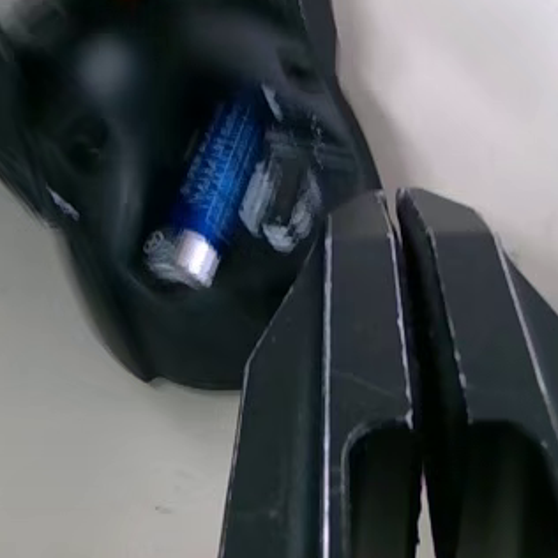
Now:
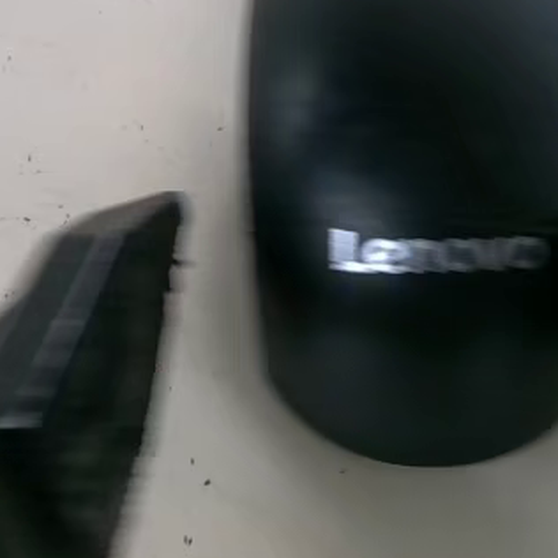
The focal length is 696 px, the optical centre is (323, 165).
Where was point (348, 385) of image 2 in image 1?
moved
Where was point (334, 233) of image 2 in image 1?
moved
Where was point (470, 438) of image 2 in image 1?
moved
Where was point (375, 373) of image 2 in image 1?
moved
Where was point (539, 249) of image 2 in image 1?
moved
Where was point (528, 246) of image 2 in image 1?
moved
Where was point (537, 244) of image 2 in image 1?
moved
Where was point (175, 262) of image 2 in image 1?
on the gripper
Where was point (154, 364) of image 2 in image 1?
on the gripper
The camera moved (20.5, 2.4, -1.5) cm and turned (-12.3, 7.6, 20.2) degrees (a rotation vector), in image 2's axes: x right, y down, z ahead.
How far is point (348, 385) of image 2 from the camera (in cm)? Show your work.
In image 1: it moved, so can't triangulate
Depth by eye ≈ 9.1 cm
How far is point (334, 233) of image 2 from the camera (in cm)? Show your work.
In image 1: it moved, so can't triangulate
Depth by eye ≈ 9.0 cm
